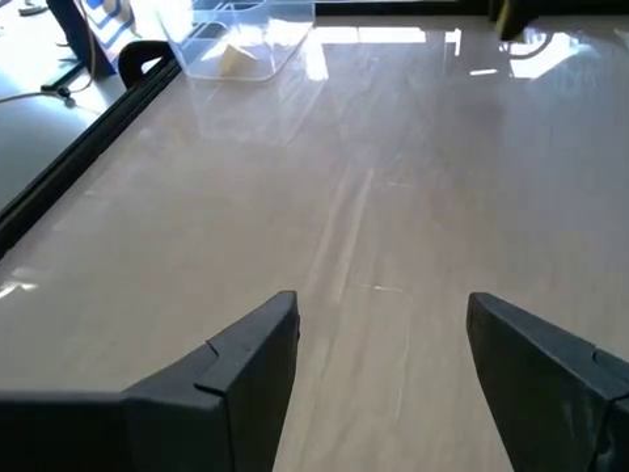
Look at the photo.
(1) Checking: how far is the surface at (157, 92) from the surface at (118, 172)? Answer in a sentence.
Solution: That's roughly 14.1 cm.
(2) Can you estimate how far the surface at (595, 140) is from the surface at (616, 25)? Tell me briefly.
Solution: ~22.6 cm
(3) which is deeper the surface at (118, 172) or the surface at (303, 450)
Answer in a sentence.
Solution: The surface at (118, 172) is further.
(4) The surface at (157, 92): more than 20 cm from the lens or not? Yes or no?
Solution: Yes.
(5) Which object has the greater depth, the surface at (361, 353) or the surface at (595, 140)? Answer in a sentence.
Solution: That's the surface at (595, 140).
